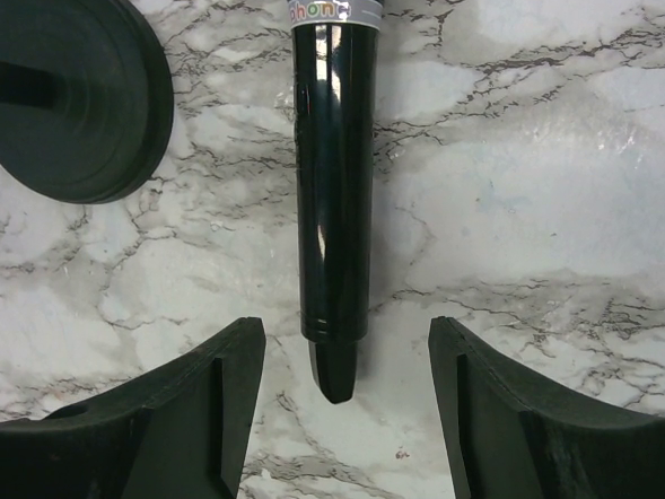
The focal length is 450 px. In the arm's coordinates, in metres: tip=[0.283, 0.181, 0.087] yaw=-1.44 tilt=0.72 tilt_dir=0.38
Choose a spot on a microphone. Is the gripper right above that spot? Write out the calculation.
Microphone: at (334, 27)
Going straight down, the gripper lands at: (382, 283)
Offset right in the image ≈ -0.010 m
Offset up in the image ≈ 0.105 m
Image right, in the arm's axes = (cos(yaw), sin(yaw)) = (cos(-1.44), sin(-1.44)) = (0.130, -0.991)
Image up, in the arm's axes = (-sin(yaw), cos(yaw)) = (0.991, 0.130)
Move = offset right · image right + offset up · image up = -0.010 · (0.130, -0.991) + 0.105 · (0.991, 0.130) = (0.103, 0.024) m
New position = tip + move = (0.283, 0.181) + (0.103, 0.024) = (0.386, 0.205) m
Distance to move = √(0.103² + 0.024²) = 0.106 m
Lined up (within 0.02 m)? 0.106 ≥ 0.02, so no
